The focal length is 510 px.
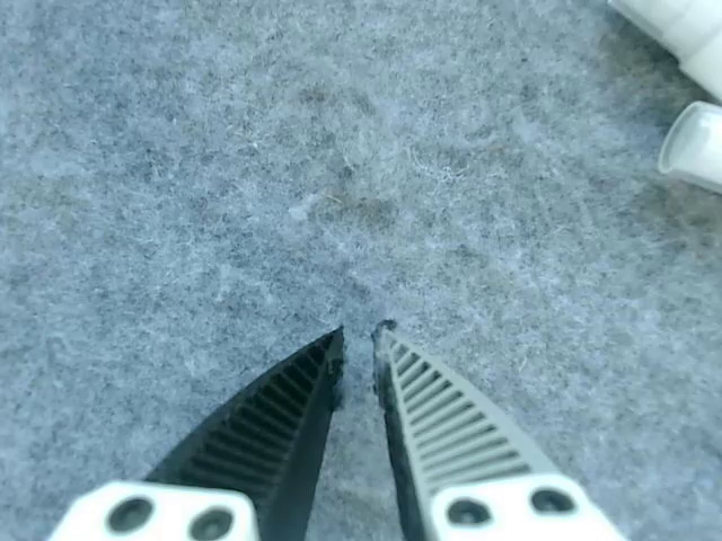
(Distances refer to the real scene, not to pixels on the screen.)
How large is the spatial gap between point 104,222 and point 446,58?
0.341ft

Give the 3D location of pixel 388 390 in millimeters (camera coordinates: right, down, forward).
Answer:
(6, 26, 112)

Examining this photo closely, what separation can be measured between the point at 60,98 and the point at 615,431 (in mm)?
175

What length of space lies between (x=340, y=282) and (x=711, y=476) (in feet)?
0.337

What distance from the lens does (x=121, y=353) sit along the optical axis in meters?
0.141

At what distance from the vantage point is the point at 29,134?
14.7 cm

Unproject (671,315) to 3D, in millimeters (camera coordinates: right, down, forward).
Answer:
(77, 11, 126)

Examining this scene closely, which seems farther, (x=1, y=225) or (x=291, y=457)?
(x=1, y=225)

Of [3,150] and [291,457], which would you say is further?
[3,150]

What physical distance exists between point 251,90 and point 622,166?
10.0 centimetres

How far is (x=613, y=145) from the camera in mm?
130

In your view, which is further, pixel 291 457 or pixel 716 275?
pixel 716 275

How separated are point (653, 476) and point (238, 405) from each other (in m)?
0.101

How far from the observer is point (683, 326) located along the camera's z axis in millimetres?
126

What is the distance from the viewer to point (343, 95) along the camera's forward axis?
13.7 cm

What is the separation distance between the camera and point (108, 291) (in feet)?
0.467

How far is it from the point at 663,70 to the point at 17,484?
20.5 cm

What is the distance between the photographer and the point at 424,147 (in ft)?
0.441

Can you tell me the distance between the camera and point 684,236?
127mm

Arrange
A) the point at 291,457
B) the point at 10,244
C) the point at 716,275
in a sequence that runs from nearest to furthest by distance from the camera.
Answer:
the point at 291,457 < the point at 716,275 < the point at 10,244

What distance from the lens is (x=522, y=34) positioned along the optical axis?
0.133 m

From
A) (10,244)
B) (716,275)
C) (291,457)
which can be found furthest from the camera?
(10,244)

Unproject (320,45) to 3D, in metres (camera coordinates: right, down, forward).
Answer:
(-0.011, -0.061, 0.138)
